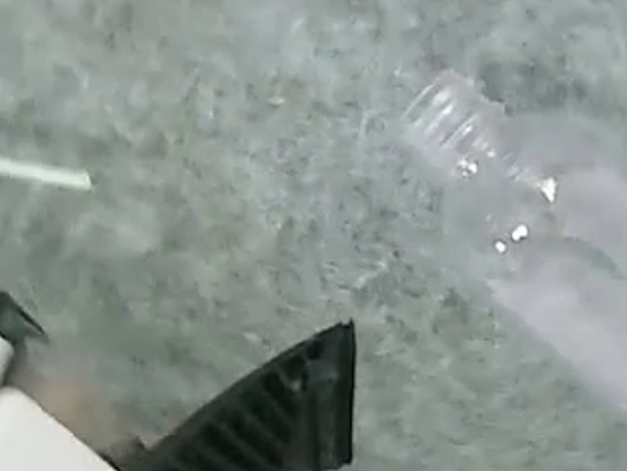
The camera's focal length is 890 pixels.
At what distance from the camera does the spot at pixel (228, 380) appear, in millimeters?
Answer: 219 mm
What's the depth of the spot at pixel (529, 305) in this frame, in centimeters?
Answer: 19.9 cm
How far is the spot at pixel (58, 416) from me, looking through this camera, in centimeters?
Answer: 23.1 cm
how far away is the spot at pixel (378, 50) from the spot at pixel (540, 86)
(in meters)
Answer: 0.034 m
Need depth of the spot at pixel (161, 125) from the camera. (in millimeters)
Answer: 193 mm
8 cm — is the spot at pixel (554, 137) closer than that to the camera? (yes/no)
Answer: No
